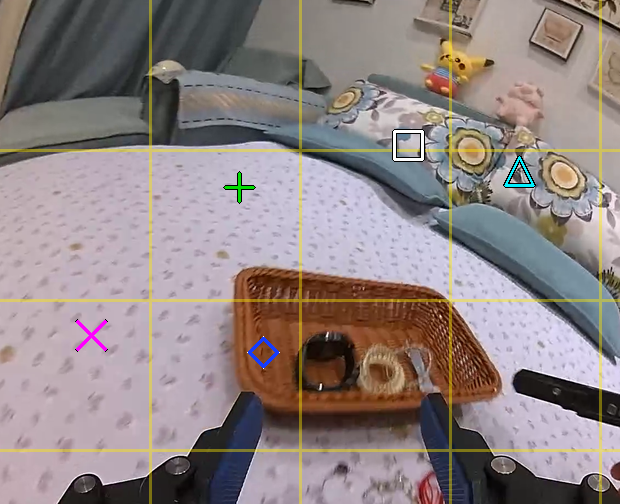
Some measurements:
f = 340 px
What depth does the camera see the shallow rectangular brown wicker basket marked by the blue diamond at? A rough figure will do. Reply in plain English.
13 inches from the camera.
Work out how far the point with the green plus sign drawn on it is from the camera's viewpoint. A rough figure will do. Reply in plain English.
Close to 30 inches.
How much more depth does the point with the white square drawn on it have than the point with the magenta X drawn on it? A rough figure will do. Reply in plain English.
Estimated 31 inches.
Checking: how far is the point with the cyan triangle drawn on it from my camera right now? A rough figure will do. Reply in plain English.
The point with the cyan triangle drawn on it sits about 36 inches away.
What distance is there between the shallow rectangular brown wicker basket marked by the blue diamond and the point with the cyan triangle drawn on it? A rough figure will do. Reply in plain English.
Somewhere around 39 inches.
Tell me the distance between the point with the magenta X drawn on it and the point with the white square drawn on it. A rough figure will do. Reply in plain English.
42 inches or so.
